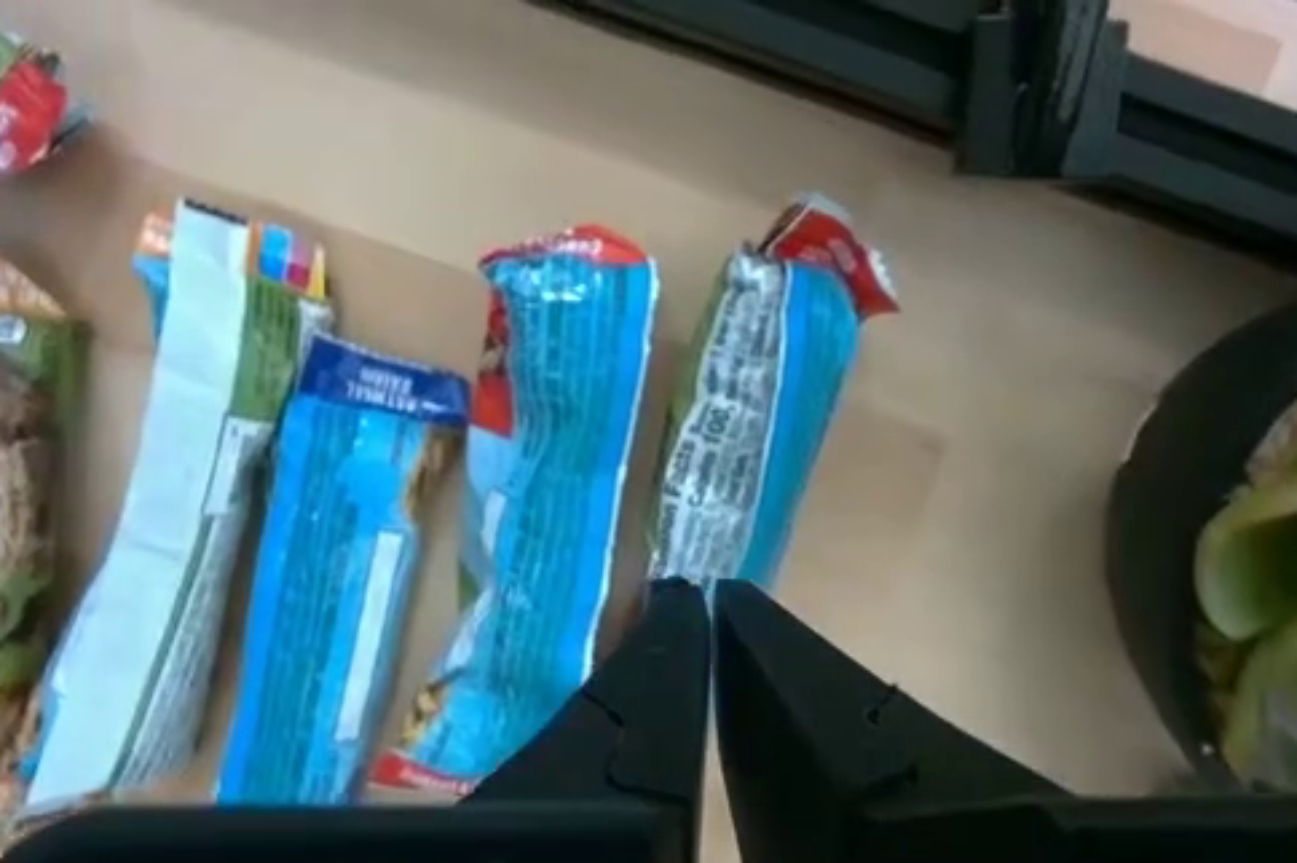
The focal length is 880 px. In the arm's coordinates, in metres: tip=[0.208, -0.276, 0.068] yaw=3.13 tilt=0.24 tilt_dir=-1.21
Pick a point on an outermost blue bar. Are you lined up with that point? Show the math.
Outermost blue bar: pixel (759, 397)
Where the gripper would land: (724, 541)
Gap right in the image ≈ 0.006 m
Gap up in the image ≈ 0.026 m
Image right, in the arm's axes = (cos(yaw), sin(yaw)) = (cos(3.13), sin(3.13)) = (-1.000, 0.012)
Image up, in the arm's axes = (-sin(yaw), cos(yaw)) = (-0.012, -1.000)
Move = gap right × image right + gap up × image up = 0.006 × (-1.000, 0.012) + 0.026 × (-0.012, -1.000) = (-0.006, -0.026) m
New position = tip + move = (0.208, -0.276) + (-0.006, -0.026) = (0.202, -0.302) m
Distance to move = √((-0.006)² + (-0.026)²) = 0.027 m
Lined up (within 0.02 m)? 0.027 ≥ 0.02, so no
